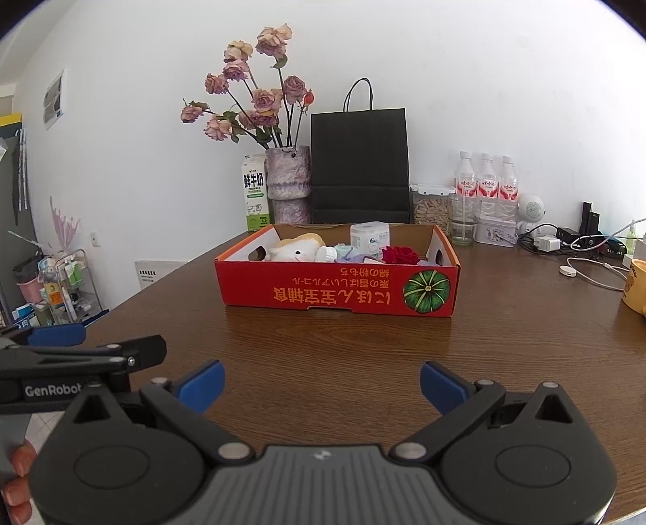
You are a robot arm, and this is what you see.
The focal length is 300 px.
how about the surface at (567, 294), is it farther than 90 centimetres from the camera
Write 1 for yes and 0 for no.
0
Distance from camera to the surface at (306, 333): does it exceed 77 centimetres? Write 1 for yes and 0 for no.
0
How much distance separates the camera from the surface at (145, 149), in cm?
98.9 centimetres
